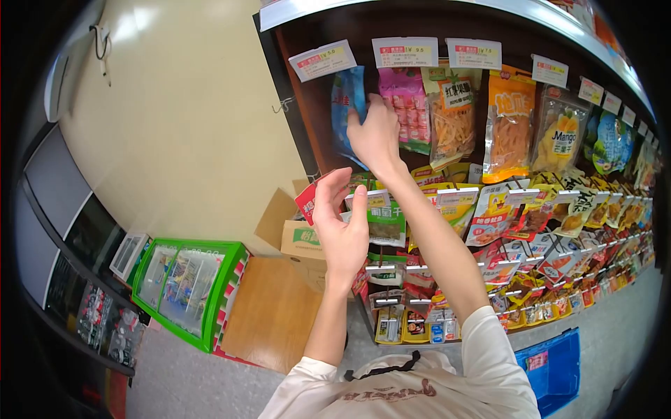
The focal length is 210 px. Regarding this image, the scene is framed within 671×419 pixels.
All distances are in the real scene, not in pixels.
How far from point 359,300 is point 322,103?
65.1 cm

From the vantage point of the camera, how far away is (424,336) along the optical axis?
1.125 metres

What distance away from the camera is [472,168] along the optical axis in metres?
0.445

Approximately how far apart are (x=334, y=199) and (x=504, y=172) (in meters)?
0.358

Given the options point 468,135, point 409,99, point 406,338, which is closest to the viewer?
point 409,99

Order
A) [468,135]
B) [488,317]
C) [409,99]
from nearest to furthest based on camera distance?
[488,317], [409,99], [468,135]

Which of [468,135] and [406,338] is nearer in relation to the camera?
[468,135]

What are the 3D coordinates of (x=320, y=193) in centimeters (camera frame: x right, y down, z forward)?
(-3.0, -3.3, 28.1)

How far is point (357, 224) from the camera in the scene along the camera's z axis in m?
0.266

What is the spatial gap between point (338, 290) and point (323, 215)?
105 millimetres

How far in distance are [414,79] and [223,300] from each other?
1.196 meters

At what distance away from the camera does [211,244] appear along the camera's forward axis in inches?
47.39

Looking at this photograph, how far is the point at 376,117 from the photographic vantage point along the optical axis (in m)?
0.290

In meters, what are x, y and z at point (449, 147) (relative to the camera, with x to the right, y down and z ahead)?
(0.200, -0.136, 0.355)

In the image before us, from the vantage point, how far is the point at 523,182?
0.364 metres

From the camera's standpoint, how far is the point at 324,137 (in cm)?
47.1

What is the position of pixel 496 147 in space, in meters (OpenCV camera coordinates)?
(0.295, -0.138, 0.319)

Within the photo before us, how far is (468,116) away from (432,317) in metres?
1.092

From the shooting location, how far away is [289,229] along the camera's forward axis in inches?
27.39

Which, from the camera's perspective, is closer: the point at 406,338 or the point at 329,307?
the point at 329,307

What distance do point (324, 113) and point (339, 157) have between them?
0.114 metres

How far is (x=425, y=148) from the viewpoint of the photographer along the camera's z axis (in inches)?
15.15

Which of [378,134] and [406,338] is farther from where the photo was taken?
[406,338]
